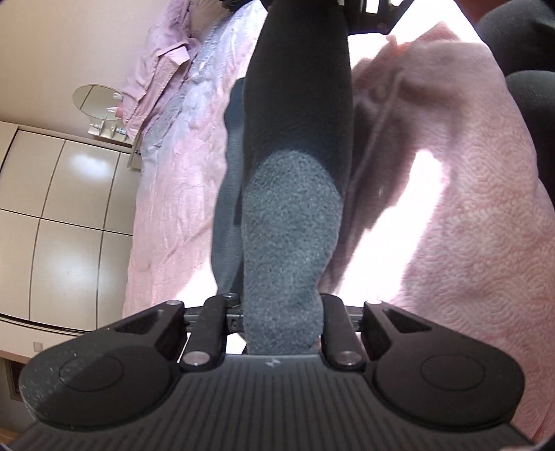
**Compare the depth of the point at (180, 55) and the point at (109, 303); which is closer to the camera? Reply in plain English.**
The point at (180, 55) and the point at (109, 303) differ in depth, and the closer of them is the point at (180, 55).

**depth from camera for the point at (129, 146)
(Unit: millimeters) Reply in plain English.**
The point at (129, 146) has a depth from the camera of 2119 millimetres.

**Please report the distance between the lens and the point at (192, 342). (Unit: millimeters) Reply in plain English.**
The point at (192, 342) sits 68 millimetres from the camera.

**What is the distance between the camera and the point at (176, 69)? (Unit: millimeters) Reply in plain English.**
The distance from the camera to the point at (176, 69) is 884 millimetres.

